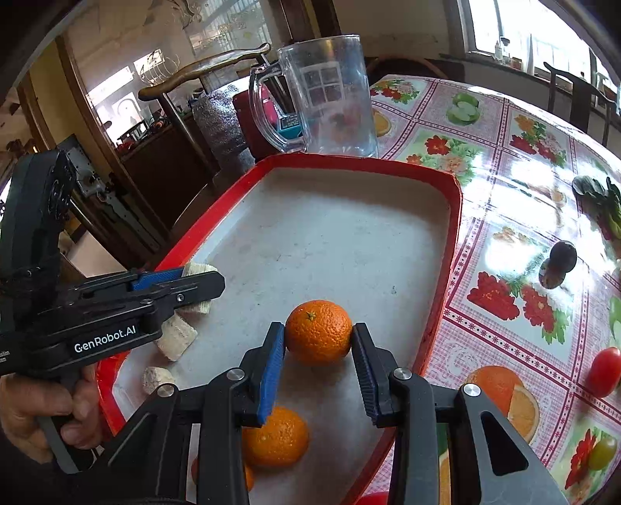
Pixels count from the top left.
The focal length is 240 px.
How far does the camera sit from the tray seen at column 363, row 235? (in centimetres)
18.2 cm.
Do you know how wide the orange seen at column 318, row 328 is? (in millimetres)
32 mm.
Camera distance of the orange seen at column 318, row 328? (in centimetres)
11.0 cm.
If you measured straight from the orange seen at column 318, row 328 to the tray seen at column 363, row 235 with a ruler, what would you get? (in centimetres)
9.6 cm.
